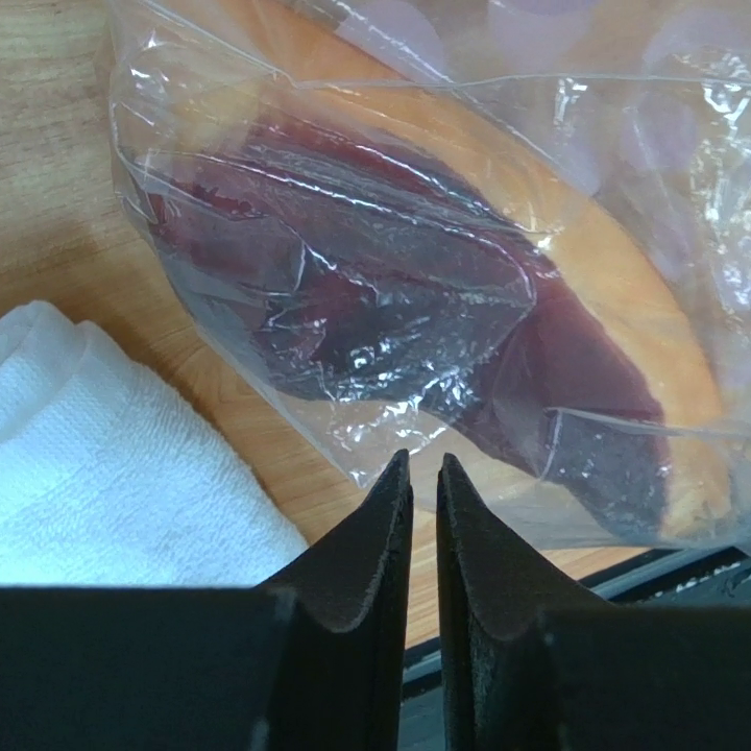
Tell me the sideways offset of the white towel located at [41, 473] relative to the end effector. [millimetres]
Left: 85 millimetres.

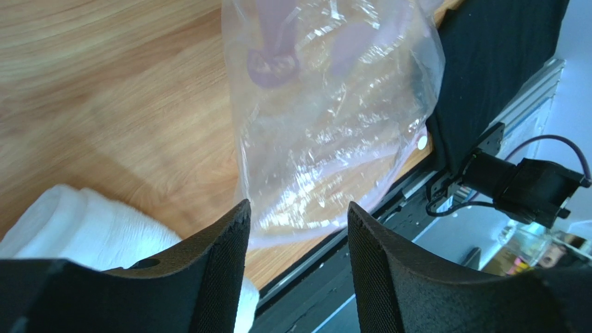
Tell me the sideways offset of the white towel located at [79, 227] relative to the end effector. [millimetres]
Left: 110 millimetres.

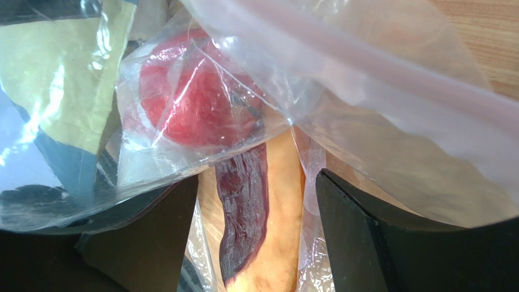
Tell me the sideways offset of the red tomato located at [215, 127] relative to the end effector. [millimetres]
Left: 28 millimetres.

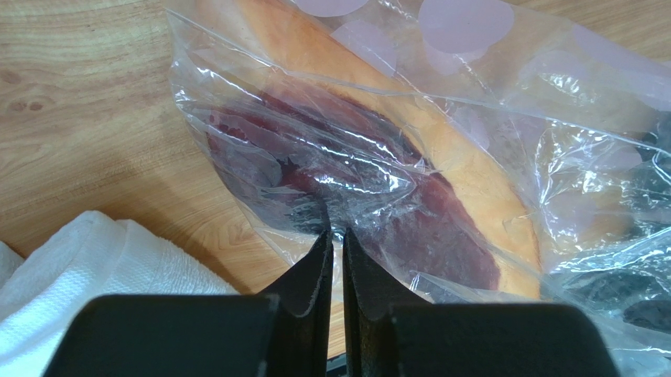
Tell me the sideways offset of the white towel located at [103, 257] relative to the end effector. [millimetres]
Left: 85 millimetres.

